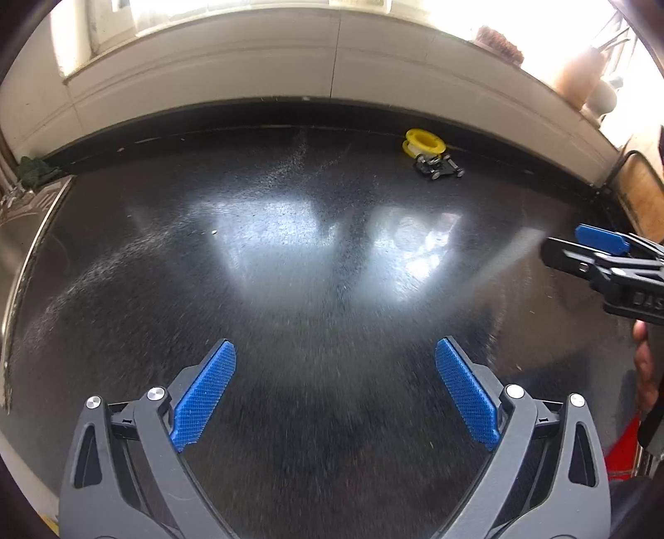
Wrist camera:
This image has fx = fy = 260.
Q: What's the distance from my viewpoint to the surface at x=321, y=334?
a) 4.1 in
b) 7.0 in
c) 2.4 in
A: b
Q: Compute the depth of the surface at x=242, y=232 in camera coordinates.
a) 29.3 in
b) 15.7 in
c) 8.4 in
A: c
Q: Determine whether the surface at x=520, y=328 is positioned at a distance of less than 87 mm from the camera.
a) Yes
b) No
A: b
